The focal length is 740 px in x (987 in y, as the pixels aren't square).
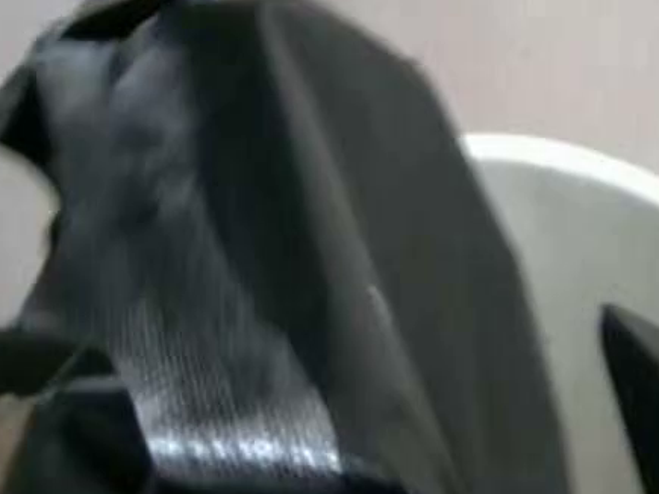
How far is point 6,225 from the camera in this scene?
20.69 inches

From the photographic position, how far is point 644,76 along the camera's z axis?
1.403 feet

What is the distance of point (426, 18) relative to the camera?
424 millimetres

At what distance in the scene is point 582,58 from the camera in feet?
1.398

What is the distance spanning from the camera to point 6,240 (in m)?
0.532

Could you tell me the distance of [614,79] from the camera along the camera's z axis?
1.413 feet

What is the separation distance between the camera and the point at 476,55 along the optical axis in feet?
1.415

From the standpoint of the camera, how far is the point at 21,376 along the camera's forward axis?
0.583 meters

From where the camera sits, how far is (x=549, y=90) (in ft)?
1.438
